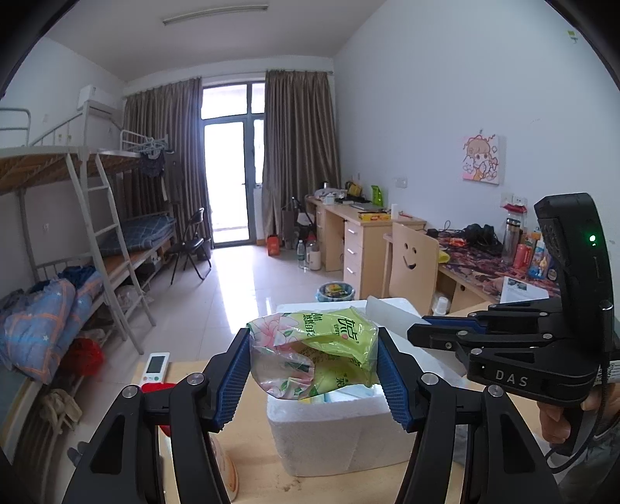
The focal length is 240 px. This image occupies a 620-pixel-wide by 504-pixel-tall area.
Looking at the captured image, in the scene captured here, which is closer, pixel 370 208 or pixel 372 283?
pixel 372 283

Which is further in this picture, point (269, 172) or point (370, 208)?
point (269, 172)

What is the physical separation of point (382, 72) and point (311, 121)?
1.502 meters

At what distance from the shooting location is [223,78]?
2515 mm

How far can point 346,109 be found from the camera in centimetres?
272.6

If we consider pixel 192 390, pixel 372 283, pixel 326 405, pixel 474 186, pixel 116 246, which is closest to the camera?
pixel 192 390

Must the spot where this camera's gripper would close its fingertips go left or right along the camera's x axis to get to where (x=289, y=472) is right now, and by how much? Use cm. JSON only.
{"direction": "left", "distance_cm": 2.6}

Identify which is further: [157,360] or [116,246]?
[116,246]

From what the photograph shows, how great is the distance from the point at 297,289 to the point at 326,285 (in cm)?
59.3

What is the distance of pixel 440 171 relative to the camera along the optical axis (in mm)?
1428

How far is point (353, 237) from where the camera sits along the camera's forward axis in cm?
178.0

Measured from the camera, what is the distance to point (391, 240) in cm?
120.2

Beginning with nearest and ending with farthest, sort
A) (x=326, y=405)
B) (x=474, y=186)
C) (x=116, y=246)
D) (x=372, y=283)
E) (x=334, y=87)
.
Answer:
1. (x=326, y=405)
2. (x=474, y=186)
3. (x=372, y=283)
4. (x=116, y=246)
5. (x=334, y=87)

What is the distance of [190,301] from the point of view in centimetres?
204.4

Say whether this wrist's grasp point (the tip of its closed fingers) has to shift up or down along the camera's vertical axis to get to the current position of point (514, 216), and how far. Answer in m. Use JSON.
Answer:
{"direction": "up", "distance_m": 0.281}

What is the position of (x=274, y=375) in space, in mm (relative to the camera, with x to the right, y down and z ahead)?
(-18, 51, 107)

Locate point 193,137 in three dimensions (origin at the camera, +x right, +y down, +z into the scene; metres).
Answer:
(-1.692, -1.896, 2.730)

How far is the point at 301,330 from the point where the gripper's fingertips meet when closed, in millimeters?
24

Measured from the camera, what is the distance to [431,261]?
2.847 ft

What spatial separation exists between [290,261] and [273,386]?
2884 mm

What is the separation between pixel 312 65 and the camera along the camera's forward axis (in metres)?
2.676

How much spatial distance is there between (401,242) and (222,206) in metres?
3.042

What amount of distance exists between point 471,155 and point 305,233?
216.4 centimetres

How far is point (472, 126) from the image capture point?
40.00 inches

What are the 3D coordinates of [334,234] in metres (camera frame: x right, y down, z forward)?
(0.246, -0.372, 2.475)

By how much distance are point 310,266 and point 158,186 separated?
251.1 centimetres

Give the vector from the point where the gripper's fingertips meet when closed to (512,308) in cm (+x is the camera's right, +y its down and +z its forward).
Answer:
(16.5, -0.3, 1.3)
